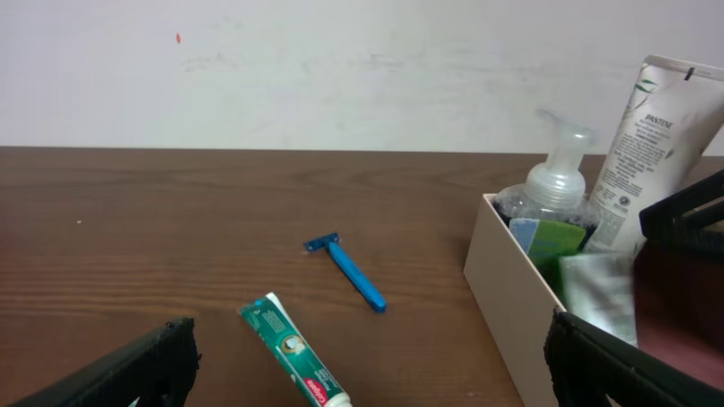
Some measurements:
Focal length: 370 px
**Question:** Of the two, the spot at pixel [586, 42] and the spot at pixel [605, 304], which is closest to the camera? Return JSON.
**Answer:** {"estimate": "spot at pixel [605, 304]"}

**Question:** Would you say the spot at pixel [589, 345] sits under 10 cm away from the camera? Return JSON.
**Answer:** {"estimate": true}

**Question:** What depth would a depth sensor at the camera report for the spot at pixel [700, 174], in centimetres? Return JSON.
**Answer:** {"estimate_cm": 60.3}

